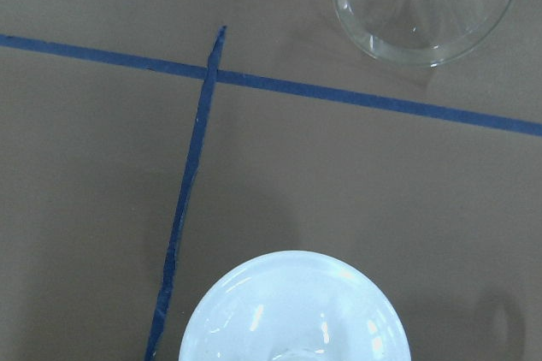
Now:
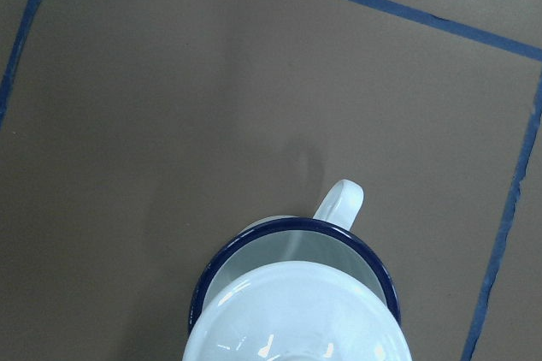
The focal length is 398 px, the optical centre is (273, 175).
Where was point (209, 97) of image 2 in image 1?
[383, 252]
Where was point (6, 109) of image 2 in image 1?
[173, 289]
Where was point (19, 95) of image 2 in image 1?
[185, 273]
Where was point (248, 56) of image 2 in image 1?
[417, 204]
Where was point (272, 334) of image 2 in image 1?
out of view
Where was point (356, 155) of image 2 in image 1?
out of view
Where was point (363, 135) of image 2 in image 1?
out of view
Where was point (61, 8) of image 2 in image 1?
[219, 177]
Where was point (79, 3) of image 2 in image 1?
[237, 170]
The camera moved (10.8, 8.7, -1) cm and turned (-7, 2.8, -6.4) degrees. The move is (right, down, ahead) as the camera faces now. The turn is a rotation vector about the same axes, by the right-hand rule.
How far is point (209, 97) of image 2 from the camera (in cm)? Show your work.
In image 1: (383, 252)
Lens distortion: small
Corrected for the turn = (383, 252) rotated by (7, -2.8, 6.4) degrees = (354, 212)
Parallax in x = 354 - 209 = 145 px
Pixels from centre = 354 - 273 = 81 px
Depth = (focal length · move right - pixels from centre · move ahead) / parallax = (398 · 10.8 - 81 · (-1)) / 145 = (4298.4 - (-81)) / 145 = 4379.4 / 145 = 30.2 cm
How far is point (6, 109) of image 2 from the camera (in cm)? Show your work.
In image 1: (173, 289)
Lens distortion: small
Corrected for the turn = (173, 289) rotated by (7, -2.8, 6.4) degrees = (146, 227)
Parallax in x = 146 - 6 = 140 px
Pixels from centre = 146 - 273 = -127 px
Depth = (focal length · move right - pixels from centre · move ahead) / parallax = (398 · 10.8 - (-127) · (-1)) / 140 = (4298.4 - 127) / 140 = 4171.4 / 140 = 29.8 cm
